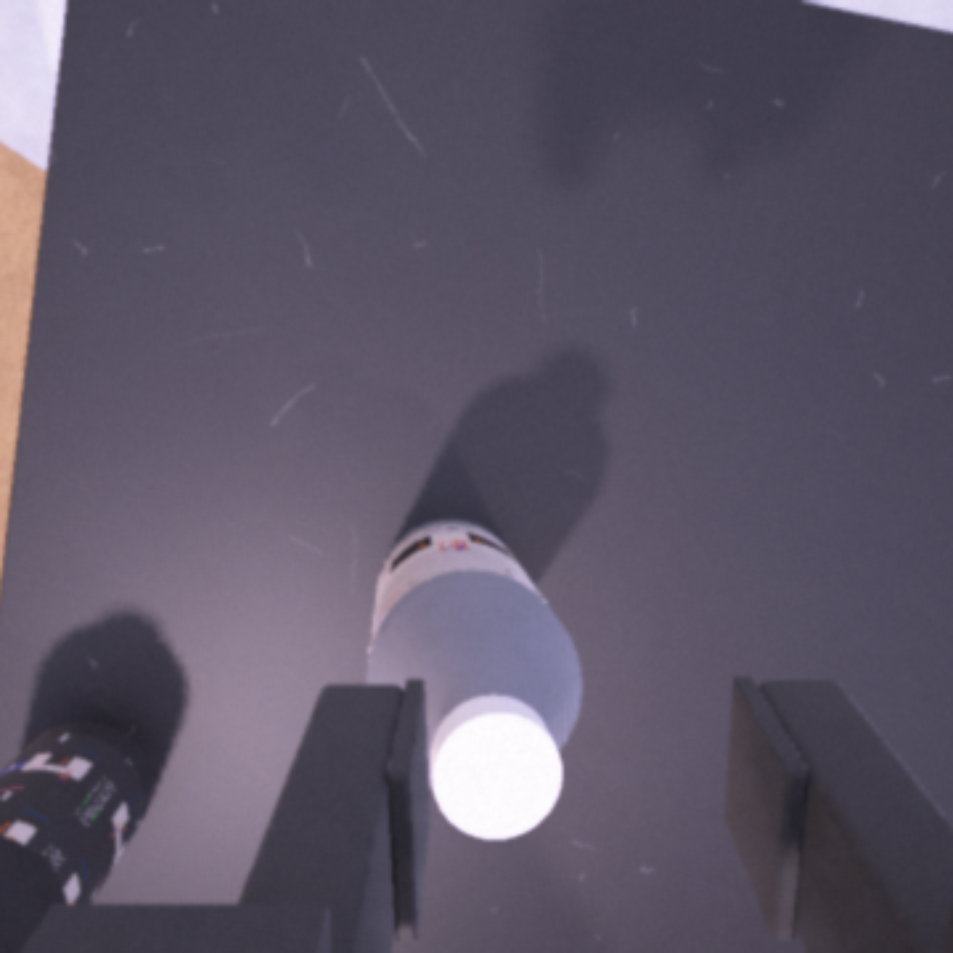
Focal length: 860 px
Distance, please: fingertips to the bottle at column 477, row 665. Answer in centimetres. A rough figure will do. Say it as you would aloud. twelve centimetres
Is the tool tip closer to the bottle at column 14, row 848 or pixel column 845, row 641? the bottle at column 14, row 848
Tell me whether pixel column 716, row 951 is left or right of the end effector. right
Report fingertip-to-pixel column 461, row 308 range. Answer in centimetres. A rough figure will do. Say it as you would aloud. thirty centimetres
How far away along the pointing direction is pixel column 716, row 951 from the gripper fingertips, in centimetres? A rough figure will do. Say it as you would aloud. twenty-five centimetres
